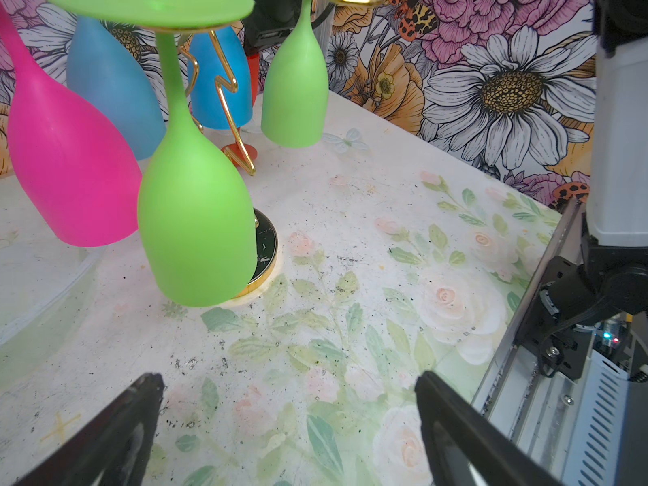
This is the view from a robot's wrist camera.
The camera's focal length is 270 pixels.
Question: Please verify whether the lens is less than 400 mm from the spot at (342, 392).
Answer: yes

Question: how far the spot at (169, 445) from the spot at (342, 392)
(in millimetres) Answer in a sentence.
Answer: A string stretched from the spot at (169, 445) to the spot at (342, 392) would measure 181 mm.

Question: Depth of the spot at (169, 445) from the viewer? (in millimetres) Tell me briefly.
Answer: The scene depth at the spot at (169, 445) is 252 mm.

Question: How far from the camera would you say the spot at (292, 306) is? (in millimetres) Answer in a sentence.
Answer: The distance between the lens and the spot at (292, 306) is 364 mm.

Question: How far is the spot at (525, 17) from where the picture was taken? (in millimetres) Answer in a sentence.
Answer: Along the camera's viewing axis, the spot at (525, 17) is 553 mm out.

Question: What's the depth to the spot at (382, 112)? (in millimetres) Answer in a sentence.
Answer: Measured from the camera, the spot at (382, 112) is 818 mm away.

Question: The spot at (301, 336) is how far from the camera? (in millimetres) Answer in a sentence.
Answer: In camera coordinates, the spot at (301, 336) has a depth of 343 mm.

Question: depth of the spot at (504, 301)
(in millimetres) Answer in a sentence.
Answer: The distance between the camera and the spot at (504, 301) comes out to 439 mm.

